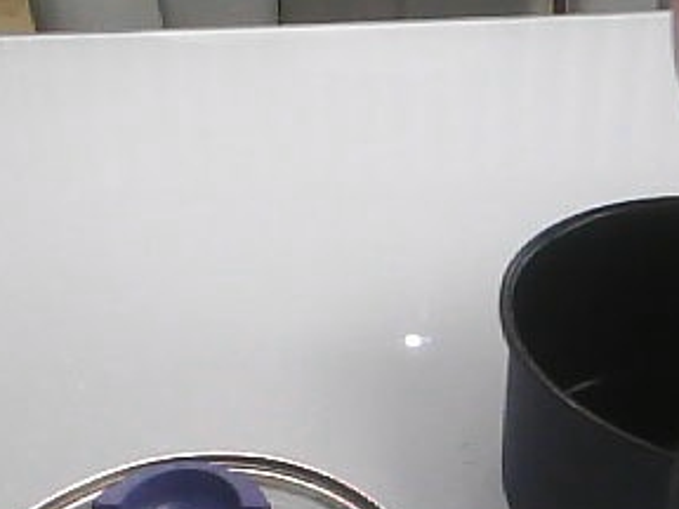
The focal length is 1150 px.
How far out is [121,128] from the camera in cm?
73.9

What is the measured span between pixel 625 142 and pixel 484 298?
203 mm

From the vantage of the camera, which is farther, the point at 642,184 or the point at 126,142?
the point at 126,142

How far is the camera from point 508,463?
42.7 centimetres

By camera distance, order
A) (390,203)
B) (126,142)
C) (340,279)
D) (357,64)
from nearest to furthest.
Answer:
1. (340,279)
2. (390,203)
3. (126,142)
4. (357,64)

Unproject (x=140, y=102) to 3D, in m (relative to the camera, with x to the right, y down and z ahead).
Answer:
(-0.134, -0.102, 0.773)

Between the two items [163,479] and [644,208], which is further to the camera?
[644,208]

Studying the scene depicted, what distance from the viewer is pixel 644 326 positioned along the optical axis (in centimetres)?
49.2

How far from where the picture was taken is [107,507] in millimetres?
364

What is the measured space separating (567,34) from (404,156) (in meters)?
0.238

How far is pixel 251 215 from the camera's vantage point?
0.642 m

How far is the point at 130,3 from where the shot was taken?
42.98 inches

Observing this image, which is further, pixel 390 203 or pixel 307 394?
pixel 390 203

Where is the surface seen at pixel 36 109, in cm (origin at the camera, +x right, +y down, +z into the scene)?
(-20.0, -9.6, 76.2)

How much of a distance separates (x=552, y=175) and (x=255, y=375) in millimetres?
249

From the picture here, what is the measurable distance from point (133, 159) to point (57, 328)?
0.179 metres

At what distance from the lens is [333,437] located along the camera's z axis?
1.582ft

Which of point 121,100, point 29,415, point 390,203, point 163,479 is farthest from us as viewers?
point 121,100

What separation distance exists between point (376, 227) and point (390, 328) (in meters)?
0.097

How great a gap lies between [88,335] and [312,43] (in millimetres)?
384

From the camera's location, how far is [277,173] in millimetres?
685

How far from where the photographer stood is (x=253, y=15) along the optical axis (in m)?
1.171

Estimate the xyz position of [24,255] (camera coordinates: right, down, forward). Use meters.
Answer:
(-0.166, 0.001, 0.611)
